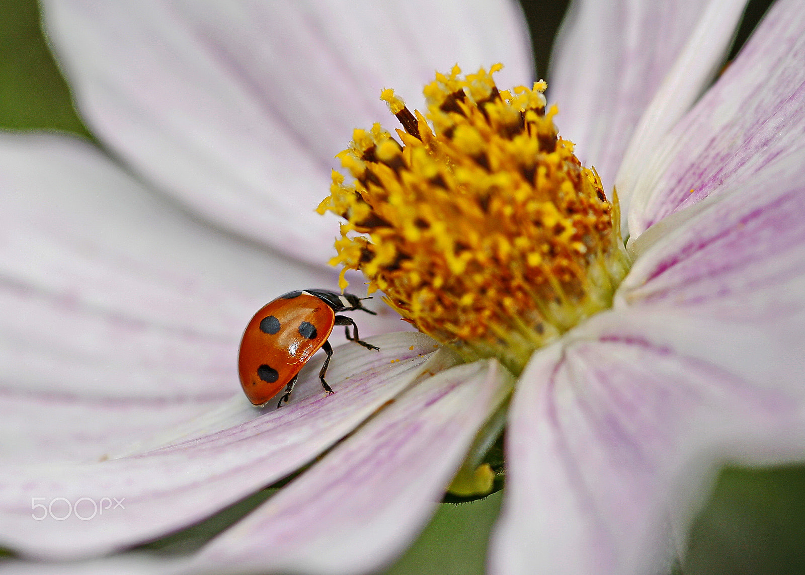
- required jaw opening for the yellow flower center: 13mm.
